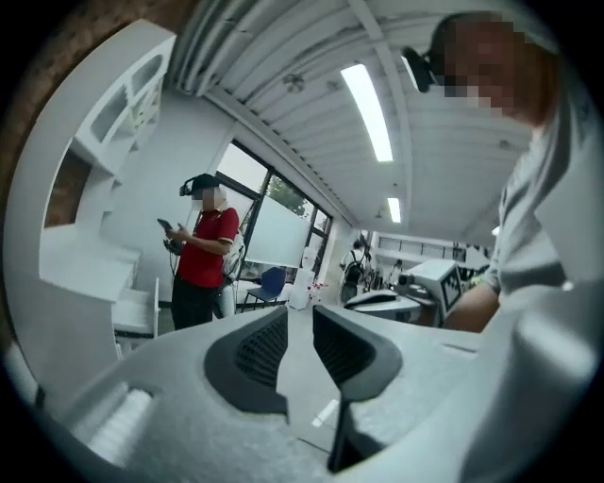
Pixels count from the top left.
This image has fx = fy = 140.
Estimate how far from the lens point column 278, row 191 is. 278.0 centimetres.
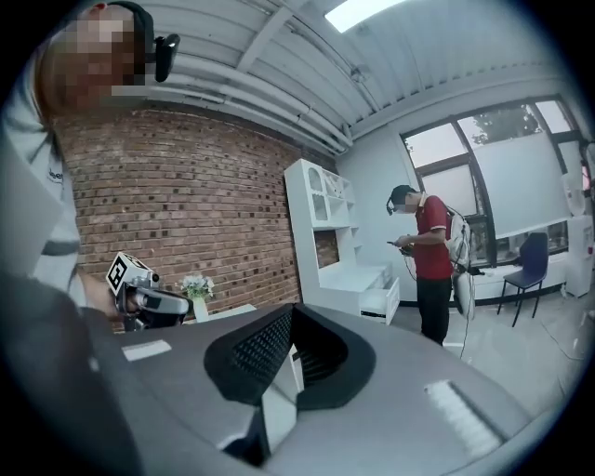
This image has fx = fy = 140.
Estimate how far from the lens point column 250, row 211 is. 114.6 centimetres.
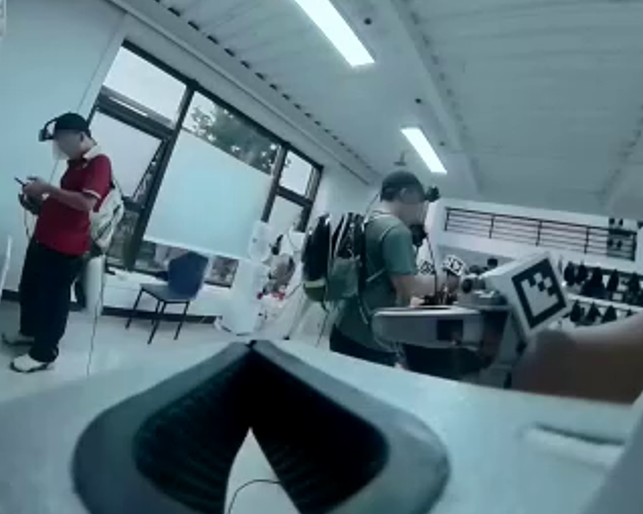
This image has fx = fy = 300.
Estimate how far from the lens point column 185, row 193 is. 303.8 centimetres.
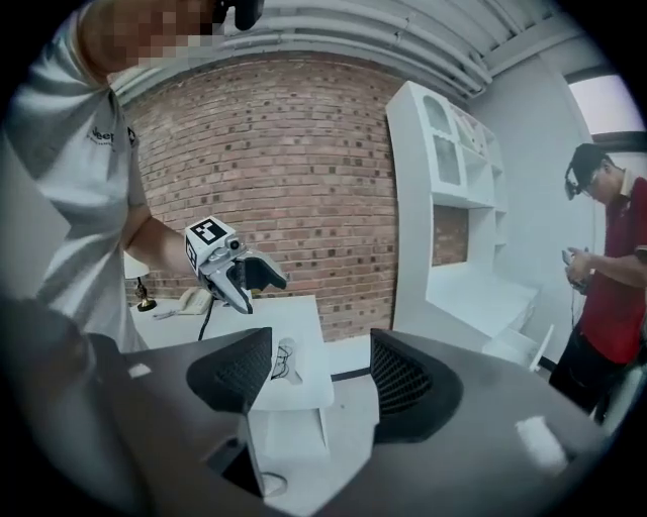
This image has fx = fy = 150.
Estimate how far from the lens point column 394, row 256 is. 93.2 centimetres.
